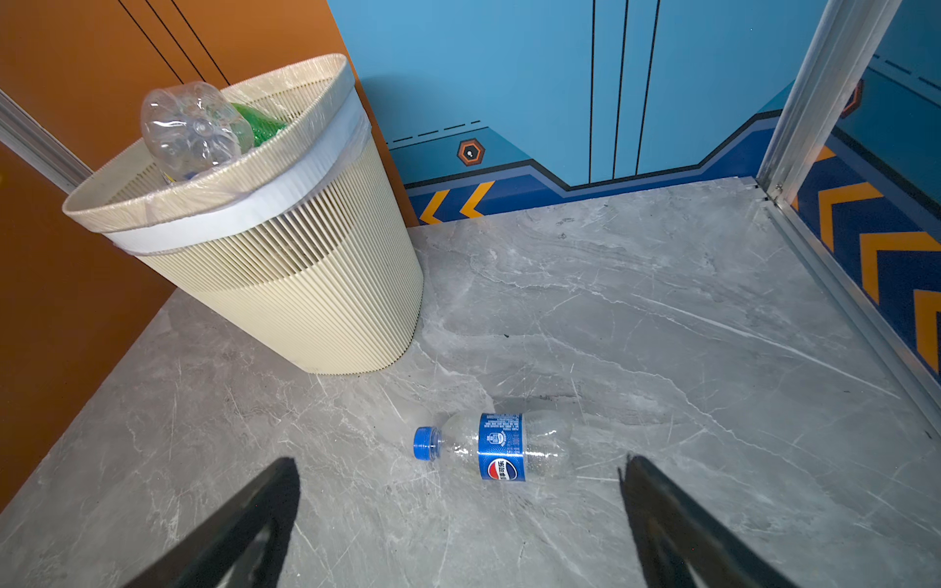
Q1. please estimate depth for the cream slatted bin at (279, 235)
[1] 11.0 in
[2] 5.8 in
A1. [1] 11.0 in

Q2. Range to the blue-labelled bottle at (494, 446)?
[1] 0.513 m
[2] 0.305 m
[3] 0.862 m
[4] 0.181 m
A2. [2] 0.305 m

